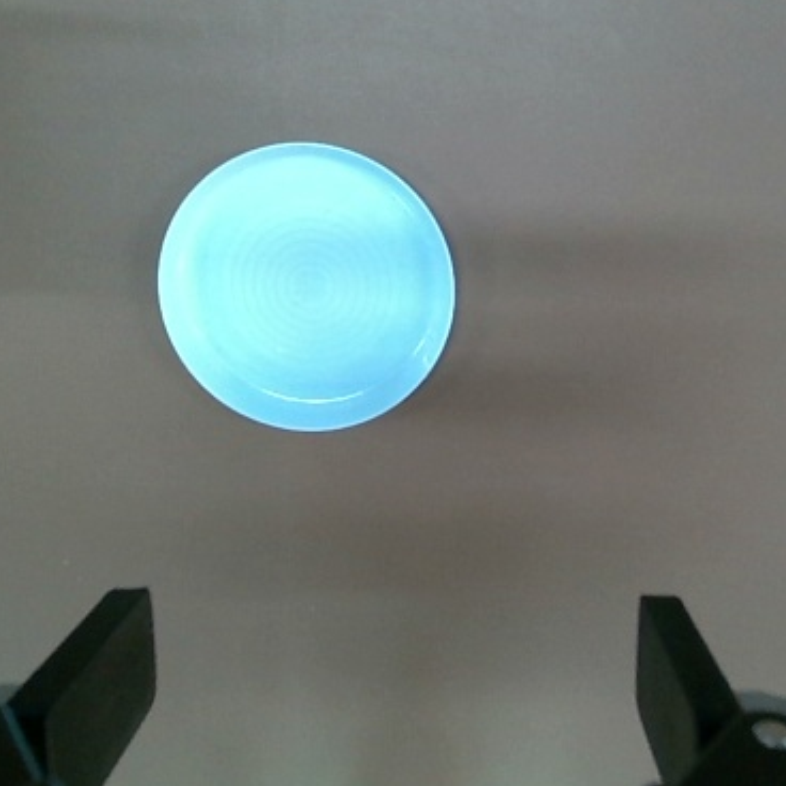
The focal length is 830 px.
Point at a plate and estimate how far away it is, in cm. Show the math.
Location: (308, 295)
Edge pixels: (159, 286), (453, 286)
Size in the image = 453 - 159 = 294 px
True size ≈ 18.6 cm
Depth = focal length · true size / size in the image = 830 · 18.6 / 294 = 52.5 cm
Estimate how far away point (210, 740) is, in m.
0.620
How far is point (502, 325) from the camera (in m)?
0.547
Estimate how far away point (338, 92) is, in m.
0.509
